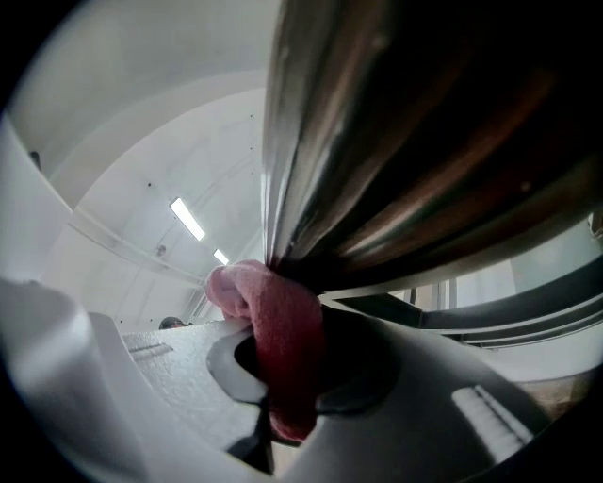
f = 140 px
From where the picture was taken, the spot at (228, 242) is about 5.37 m away.
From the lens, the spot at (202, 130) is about 1.96 m away.
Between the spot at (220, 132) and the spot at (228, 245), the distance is 4.19 m.
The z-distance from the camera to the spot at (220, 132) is 2.39 m.
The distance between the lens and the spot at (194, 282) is 3.81 m.
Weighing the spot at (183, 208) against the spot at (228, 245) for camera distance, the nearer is the spot at (183, 208).
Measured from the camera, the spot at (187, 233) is 2.99 m away.
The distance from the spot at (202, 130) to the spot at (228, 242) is 4.26 m.
